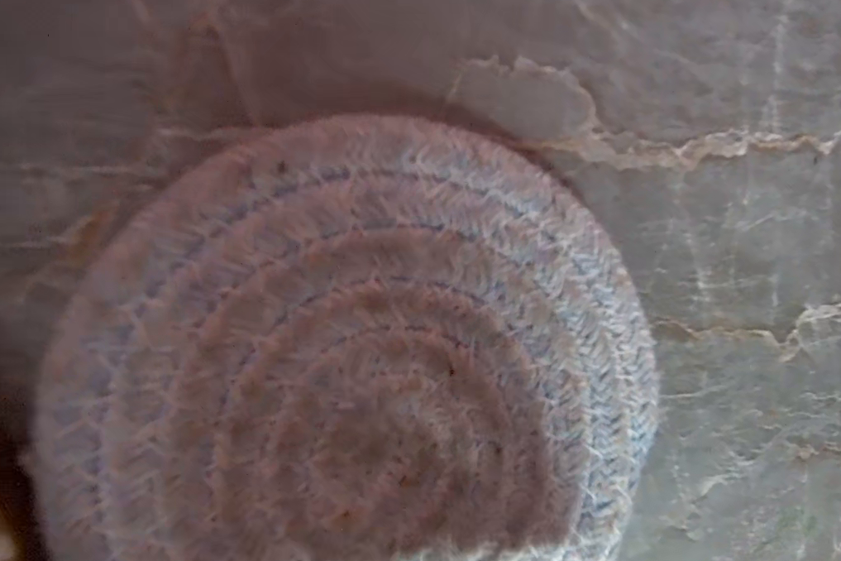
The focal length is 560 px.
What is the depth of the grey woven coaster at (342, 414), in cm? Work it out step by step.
Real span ~ 10.6 cm
Edges: (47, 345), (632, 504)
Apparent span = sqrt((632 - 47)**2 + (504 - 345)**2) = 606 px
Distance = focal length * real span / apparent span = 560 * 10.6 / 606 = 9.8 cm
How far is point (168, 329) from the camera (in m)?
0.09
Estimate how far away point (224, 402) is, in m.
0.09
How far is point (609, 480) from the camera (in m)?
0.11
